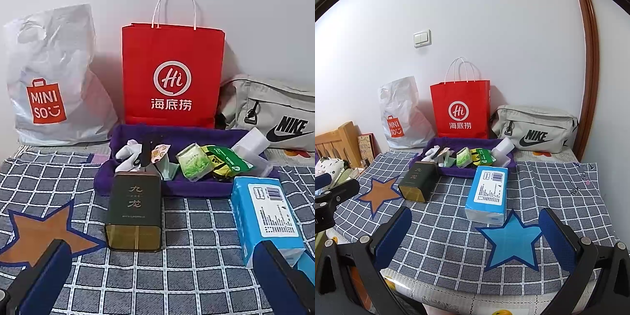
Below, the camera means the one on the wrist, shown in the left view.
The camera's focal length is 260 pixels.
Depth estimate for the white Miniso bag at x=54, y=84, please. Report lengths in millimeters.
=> around 466 millimetres
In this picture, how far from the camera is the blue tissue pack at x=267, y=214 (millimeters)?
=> around 371 millimetres
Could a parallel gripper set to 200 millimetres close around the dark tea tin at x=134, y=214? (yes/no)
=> yes
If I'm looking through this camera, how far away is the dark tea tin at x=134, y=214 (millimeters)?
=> around 354 millimetres
